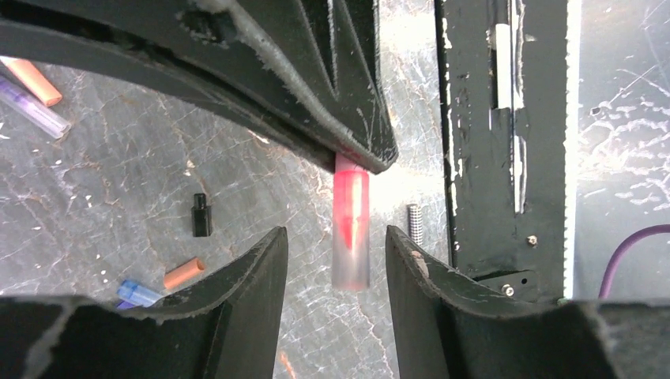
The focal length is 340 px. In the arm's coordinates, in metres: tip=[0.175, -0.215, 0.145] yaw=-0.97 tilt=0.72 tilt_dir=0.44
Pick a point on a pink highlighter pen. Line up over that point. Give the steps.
Pink highlighter pen: at (350, 268)
Where the gripper would land: (335, 233)
Error right in the picture ≈ 0.000 m
Error up in the picture ≈ -0.001 m
Picture right, in the arm's axes = (cos(yaw), sin(yaw)) = (cos(-0.97), sin(-0.97)) = (0.565, -0.825)
Picture up, in the arm's axes = (-sin(yaw), cos(yaw)) = (0.825, 0.565)
Move = error right · picture right + error up · picture up = 0.000 · (0.565, -0.825) + (-0.001) · (0.825, 0.565) = (-0.001, -0.001) m
Target = tip + move = (0.175, -0.215) + (-0.001, -0.001) = (0.174, -0.216) m
Length of the move = √((-0.001)² + (-0.001)²) = 0.001 m
Lined up to begin with (within 0.02 m)? 0.001 < 0.02, so yes
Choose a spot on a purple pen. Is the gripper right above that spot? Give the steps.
Purple pen: at (28, 108)
Where the gripper would land: (335, 233)
Error right in the picture ≈ -0.195 m
Error up in the picture ≈ 0.060 m
Picture right, in the arm's axes = (cos(yaw), sin(yaw)) = (cos(-0.97), sin(-0.97)) = (0.565, -0.825)
Picture up, in the arm's axes = (-sin(yaw), cos(yaw)) = (0.825, 0.565)
Move = error right · picture right + error up · picture up = -0.195 · (0.565, -0.825) + 0.060 · (0.825, 0.565) = (-0.061, 0.195) m
Target = tip + move = (0.175, -0.215) + (-0.061, 0.195) = (0.114, -0.020) m
Length of the move = √((-0.061)² + 0.195²) = 0.204 m
Lined up (within 0.02 m)? 0.204 ≥ 0.02, so no
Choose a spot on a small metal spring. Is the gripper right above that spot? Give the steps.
Small metal spring: at (415, 209)
Where the gripper would land: (335, 233)
Error right in the picture ≈ 0.088 m
Error up in the picture ≈ -0.025 m (as if seen from straight overhead; perspective puts the point's pixel above the landing spot)
Picture right, in the arm's axes = (cos(yaw), sin(yaw)) = (cos(-0.97), sin(-0.97)) = (0.565, -0.825)
Picture up, in the arm's axes = (-sin(yaw), cos(yaw)) = (0.825, 0.565)
Move = error right · picture right + error up · picture up = 0.088 · (0.565, -0.825) + (-0.025) · (0.825, 0.565) = (0.029, -0.087) m
Target = tip + move = (0.175, -0.215) + (0.029, -0.087) = (0.204, -0.302) m
Length of the move = √(0.029² + (-0.087)²) = 0.092 m
Lined up (within 0.02 m)? 0.092 ≥ 0.02, so no
